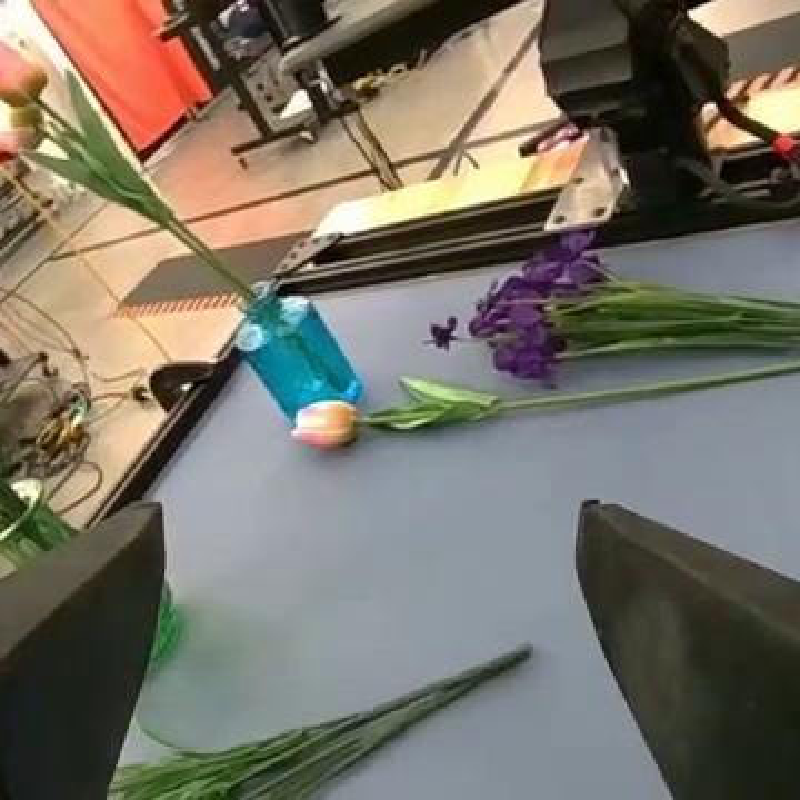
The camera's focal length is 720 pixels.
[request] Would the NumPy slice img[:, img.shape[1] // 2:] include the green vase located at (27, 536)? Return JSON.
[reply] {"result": "no"}
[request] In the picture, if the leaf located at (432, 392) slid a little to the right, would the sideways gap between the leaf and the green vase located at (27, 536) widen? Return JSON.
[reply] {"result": "yes"}
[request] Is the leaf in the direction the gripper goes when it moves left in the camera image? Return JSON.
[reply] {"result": "no"}
